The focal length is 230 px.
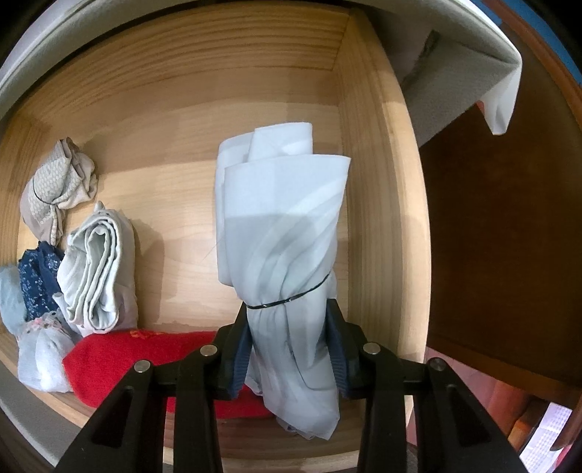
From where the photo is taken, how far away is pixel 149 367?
0.195 feet

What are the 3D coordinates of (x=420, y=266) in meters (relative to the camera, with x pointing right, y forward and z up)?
(0.062, 0.096, -0.013)

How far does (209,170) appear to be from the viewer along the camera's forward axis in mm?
135

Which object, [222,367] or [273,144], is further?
[273,144]

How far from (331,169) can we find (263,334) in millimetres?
72

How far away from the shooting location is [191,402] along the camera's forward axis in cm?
4.7

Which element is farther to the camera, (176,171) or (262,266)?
(176,171)

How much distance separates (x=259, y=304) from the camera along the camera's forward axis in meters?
0.090

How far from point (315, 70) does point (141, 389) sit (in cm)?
22.5

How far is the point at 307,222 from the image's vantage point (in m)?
0.084

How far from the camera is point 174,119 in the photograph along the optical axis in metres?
0.134

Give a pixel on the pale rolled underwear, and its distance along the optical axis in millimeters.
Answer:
(282,227), 83 millimeters

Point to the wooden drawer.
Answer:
(382, 182)

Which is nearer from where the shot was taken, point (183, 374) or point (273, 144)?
point (183, 374)

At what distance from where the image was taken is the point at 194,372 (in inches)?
2.32

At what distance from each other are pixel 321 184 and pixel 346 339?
0.194 ft

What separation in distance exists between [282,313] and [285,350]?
19mm

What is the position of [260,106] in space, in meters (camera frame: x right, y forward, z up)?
(-0.021, 0.142, 0.093)

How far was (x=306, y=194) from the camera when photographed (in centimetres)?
8.2
